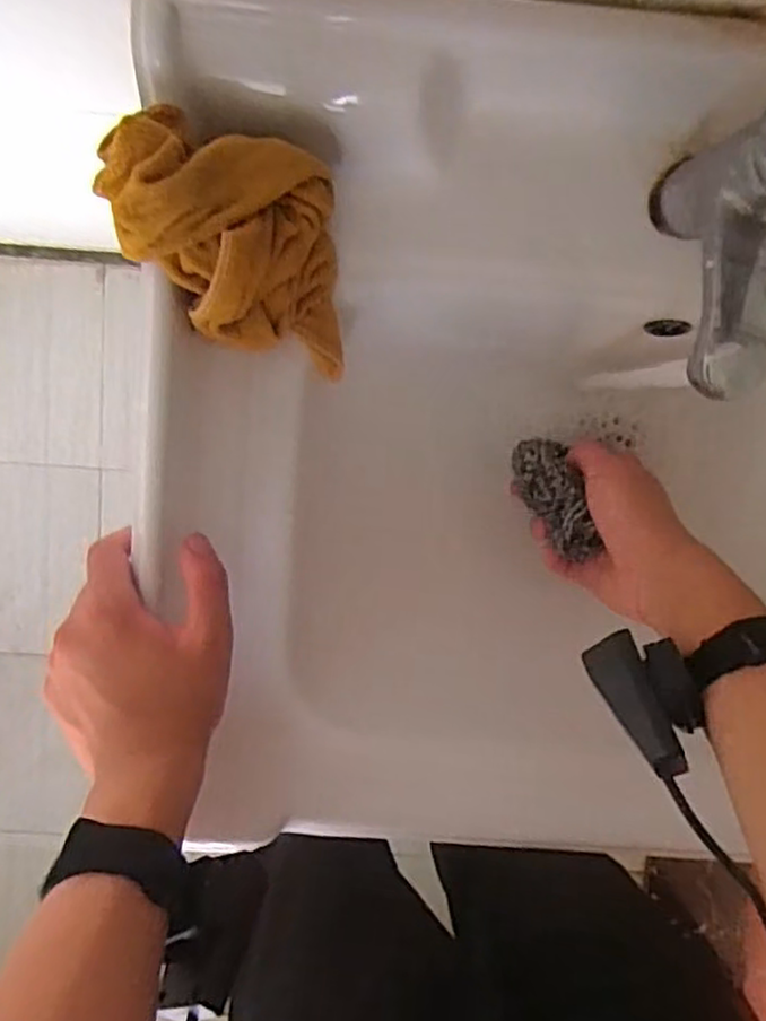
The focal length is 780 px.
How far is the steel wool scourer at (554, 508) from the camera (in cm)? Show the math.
Opposite edges: (524, 440), (589, 560)
True span ≈ 9.1 cm
Apparent span = √((589 − 524)² + (560 − 440)²) = 136 px
Distance = focal length × true span ÷ apparent span = 780 × 9.1 ÷ 136 = 52.2 cm
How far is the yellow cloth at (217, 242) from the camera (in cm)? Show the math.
Opposite edges: (125, 117), (337, 378)
True span ≈ 17.7 cm
Apparent span = √((337 − 125)² + (378 − 117)²) = 336 px
Distance = focal length × true span ÷ apparent span = 780 × 17.7 ÷ 336 = 41.1 cm
